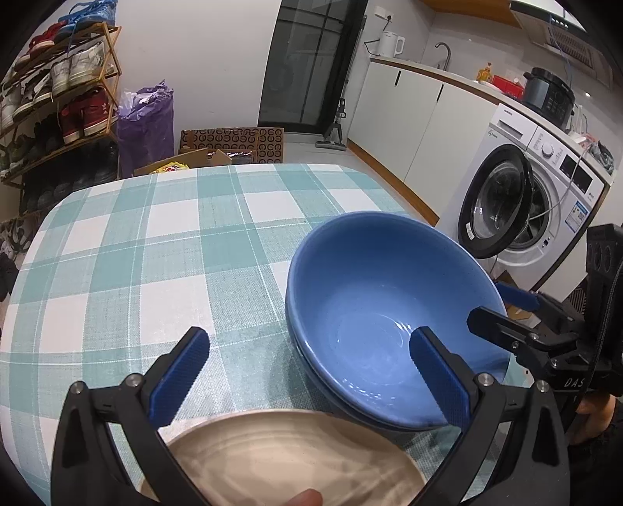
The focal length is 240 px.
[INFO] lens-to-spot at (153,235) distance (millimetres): 262
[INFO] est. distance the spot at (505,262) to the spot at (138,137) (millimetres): 1496
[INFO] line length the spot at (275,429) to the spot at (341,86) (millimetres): 2030
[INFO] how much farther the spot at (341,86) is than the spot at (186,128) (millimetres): 649
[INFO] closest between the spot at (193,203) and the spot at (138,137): spot at (193,203)
